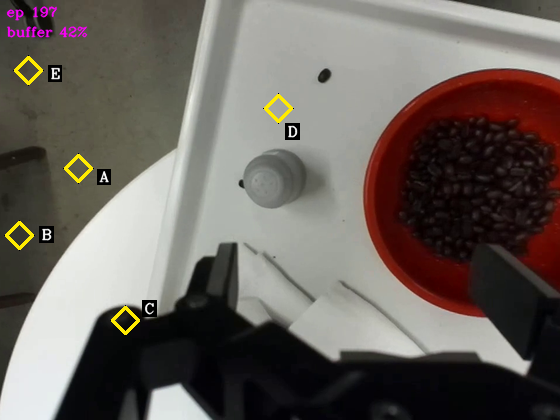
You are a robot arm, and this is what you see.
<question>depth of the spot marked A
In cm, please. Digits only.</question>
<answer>120.5</answer>
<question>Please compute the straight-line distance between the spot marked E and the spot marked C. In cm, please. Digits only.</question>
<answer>132.7</answer>
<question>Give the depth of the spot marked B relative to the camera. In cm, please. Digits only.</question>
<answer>127.3</answer>
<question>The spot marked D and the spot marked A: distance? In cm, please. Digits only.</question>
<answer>103.1</answer>
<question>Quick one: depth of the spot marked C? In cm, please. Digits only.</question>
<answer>10.3</answer>
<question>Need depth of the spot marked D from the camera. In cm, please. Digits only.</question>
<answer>34.6</answer>
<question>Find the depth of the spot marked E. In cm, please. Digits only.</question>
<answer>117.6</answer>
